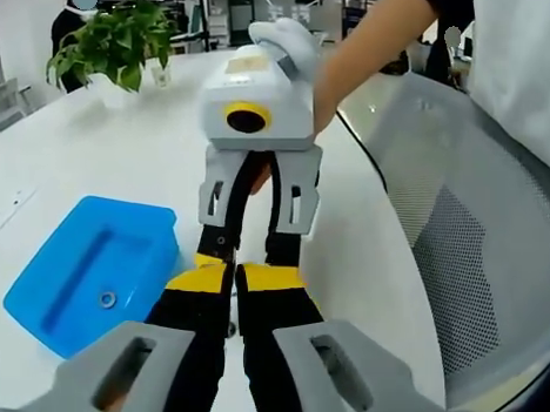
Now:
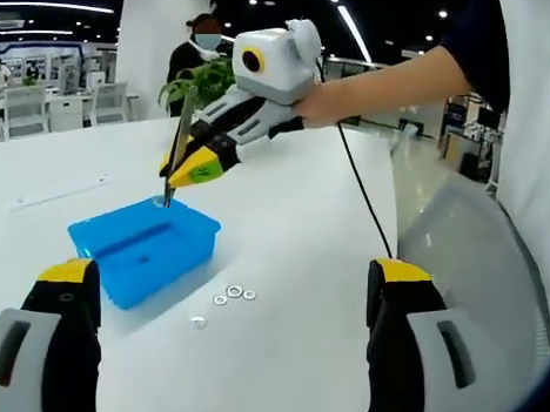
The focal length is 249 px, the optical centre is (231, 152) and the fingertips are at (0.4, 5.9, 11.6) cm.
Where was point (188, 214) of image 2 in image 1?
[125, 209]
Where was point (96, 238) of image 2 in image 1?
[40, 295]
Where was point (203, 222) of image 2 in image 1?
[150, 215]
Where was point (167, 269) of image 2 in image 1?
[143, 301]
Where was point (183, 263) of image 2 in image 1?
[153, 285]
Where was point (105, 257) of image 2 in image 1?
[61, 314]
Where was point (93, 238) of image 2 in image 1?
[36, 298]
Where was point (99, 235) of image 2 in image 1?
[39, 290]
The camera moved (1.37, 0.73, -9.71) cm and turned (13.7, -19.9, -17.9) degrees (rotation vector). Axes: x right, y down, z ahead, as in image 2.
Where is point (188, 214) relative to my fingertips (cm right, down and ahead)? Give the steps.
Same point in image 1: (125, 209)
Lens distortion: small
With the camera's turn undone = (125, 209) rotated by (-13.7, 19.9, 17.9) degrees = (192, 245)
Shift in y = 245 − 214 = 31 px
Pixels from centre = 245 − 152 = 93 px
Depth = (focal length × move down − pixels from centre × move ahead) / shift = (249 × 0.73 − 93 × (-9.71)) / 31 = (181.77 − (-903.03)) / 31 = 1084.8 / 31 = 35.0 cm
Right of the camera ≈ -6.3 cm
Down from the camera ≈ 9.1 cm
From the fingertips = (right, down, depth) − fingertips = (-6.3, 9.1, 35.0) − (0.4, 5.9, 11.6) = (-6.7, 3.2, 23.4) cm
Between the fingers? no
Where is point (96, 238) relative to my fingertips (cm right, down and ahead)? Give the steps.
Same point in image 1: (40, 295)
Lens distortion: large, but it has little effect on this depth
With the camera's turn undone = (40, 295) rotated by (-13.7, 19.9, 17.9) degrees = (98, 292)
Shift in y = 292 − 238 = 54 px
Pixels from centre = 292 − 152 = 140 px
Depth = (focal length × move down − pixels from centre × move ahead) / shift = (249 × 0.73 − 140 × (-9.71)) / 54 = (181.77 − (-1359.4)) / 54 = 1541.17 / 54 = 28.5 cm
Right of the camera ≈ -18.2 cm
Down from the camera ≈ 11.7 cm
From the fingertips = (right, down, depth) − fingertips = (-18.2, 11.7, 28.5) − (0.4, 5.9, 11.6) = (-18.6, 5.8, 16.9) cm
Between the fingers? no
